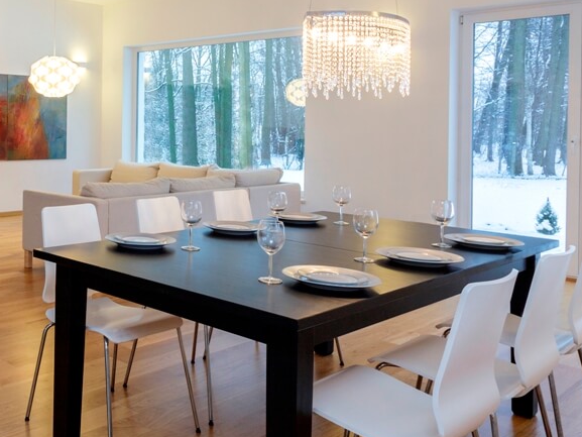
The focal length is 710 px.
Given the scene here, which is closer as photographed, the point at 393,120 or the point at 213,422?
the point at 213,422

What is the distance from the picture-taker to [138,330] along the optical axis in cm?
272

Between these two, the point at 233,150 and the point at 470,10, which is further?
the point at 233,150

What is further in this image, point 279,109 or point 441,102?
point 279,109

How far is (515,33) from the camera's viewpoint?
6.18 m

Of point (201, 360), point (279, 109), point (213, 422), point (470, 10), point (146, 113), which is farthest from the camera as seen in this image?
point (146, 113)

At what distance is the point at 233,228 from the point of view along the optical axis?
3171 millimetres

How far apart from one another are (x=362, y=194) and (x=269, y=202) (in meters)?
3.87

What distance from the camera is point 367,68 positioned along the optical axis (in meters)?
4.49

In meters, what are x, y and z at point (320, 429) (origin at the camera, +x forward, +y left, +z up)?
(2.89, -0.12, -0.86)

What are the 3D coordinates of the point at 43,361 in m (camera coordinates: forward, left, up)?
(3.54, 1.27, -0.74)

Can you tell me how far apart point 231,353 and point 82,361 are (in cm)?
134

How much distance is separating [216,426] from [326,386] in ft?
2.92

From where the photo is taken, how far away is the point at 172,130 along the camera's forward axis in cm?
923

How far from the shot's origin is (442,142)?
6505mm

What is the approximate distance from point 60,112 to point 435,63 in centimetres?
513

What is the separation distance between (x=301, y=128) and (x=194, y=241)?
4975 mm

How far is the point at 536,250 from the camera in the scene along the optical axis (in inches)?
118

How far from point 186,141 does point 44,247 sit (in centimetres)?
642

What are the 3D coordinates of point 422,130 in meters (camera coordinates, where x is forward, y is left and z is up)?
(6.61, -1.20, 0.81)

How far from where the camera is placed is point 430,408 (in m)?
2.06

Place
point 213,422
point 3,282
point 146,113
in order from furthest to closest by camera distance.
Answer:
1. point 146,113
2. point 3,282
3. point 213,422

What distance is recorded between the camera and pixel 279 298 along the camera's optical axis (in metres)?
2.00
